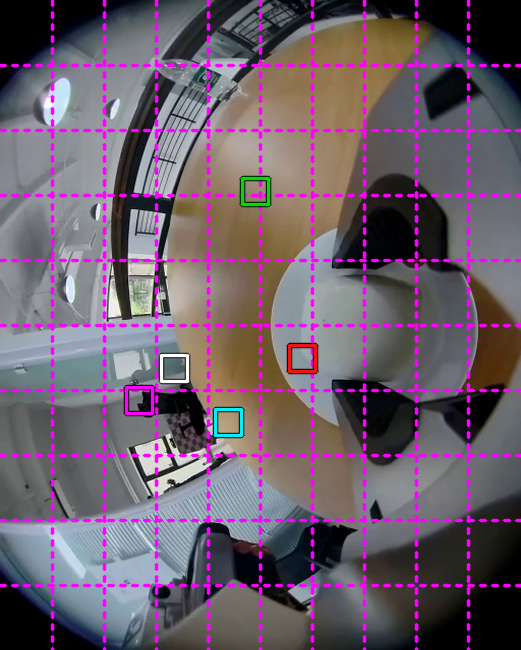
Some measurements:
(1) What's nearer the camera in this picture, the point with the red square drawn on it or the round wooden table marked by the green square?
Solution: point with the red square drawn on it
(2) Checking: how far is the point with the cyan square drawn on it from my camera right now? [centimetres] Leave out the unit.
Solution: 29
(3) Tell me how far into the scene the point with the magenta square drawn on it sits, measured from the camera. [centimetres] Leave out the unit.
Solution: 274
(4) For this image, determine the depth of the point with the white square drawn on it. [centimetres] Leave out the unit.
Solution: 152
